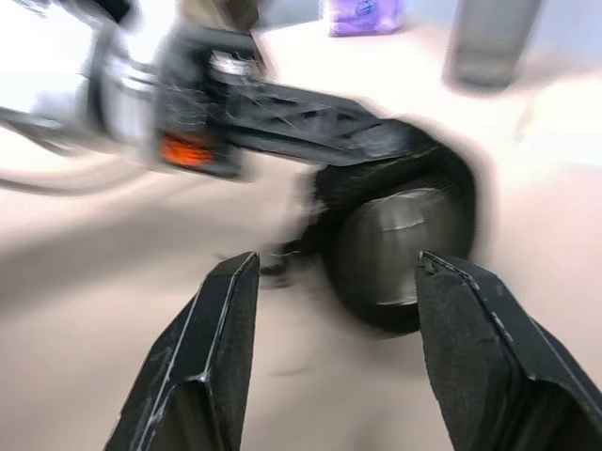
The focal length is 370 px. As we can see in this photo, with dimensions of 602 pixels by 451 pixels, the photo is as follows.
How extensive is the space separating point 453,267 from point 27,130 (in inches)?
6.80

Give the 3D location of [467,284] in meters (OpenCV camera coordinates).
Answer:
(0.034, 0.012, 0.073)

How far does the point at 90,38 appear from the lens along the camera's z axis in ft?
0.473

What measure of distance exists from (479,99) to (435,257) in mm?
388

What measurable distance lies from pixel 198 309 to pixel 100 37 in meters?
0.131

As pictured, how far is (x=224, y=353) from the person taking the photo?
0.065m

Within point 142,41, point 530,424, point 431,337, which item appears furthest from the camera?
point 142,41

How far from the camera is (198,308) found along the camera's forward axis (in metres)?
0.070

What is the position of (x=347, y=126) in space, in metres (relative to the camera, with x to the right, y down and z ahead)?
(0.020, -0.038, 0.145)

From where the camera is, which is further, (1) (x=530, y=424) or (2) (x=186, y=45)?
(2) (x=186, y=45)

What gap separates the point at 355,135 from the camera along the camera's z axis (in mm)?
144

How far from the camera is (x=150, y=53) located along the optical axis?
0.137 m

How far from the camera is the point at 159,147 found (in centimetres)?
14.8

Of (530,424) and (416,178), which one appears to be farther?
(416,178)

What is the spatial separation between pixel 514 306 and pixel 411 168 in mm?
80

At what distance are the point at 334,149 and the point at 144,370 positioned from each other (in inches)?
4.13

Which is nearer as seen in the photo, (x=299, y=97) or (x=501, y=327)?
(x=501, y=327)

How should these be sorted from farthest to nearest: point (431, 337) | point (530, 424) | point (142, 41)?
point (142, 41)
point (431, 337)
point (530, 424)

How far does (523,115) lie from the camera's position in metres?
0.379

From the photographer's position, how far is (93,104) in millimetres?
147

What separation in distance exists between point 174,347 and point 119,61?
121 mm

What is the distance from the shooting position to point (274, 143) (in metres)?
0.146

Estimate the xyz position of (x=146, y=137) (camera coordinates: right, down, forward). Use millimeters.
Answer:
(-58, -34, 144)
